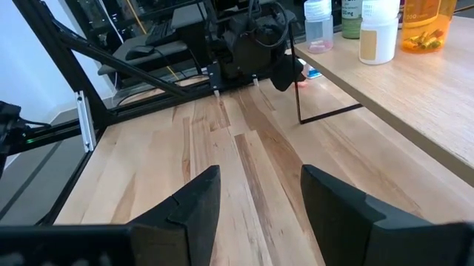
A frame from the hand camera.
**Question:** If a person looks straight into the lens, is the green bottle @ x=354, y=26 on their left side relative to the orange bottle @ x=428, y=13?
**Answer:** no

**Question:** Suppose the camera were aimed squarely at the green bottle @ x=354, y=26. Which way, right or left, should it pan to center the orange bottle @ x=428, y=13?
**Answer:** right

